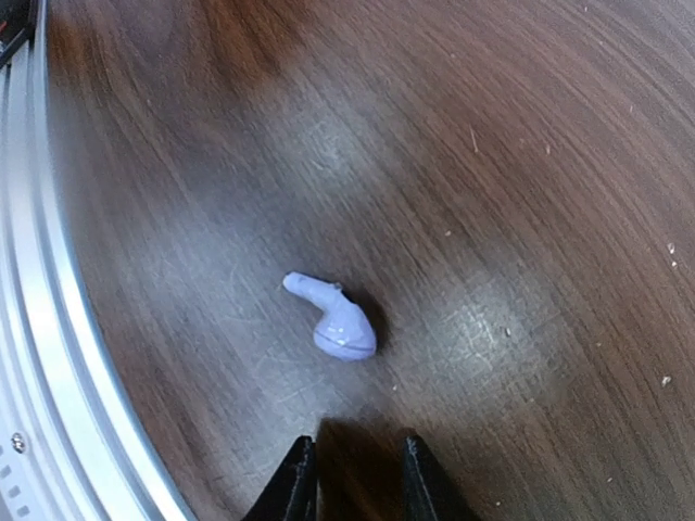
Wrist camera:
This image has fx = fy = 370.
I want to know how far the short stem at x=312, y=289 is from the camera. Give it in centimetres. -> Around 9.9 centimetres.
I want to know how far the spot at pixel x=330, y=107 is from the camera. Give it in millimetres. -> That's 120 millimetres.
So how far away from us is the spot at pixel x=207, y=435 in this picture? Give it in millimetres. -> It's about 101 millimetres away.
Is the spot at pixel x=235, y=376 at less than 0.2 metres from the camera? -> yes
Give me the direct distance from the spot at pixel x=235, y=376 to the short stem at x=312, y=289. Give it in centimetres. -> Around 3.8 centimetres.
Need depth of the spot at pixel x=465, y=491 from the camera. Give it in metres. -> Estimated at 0.088 metres.
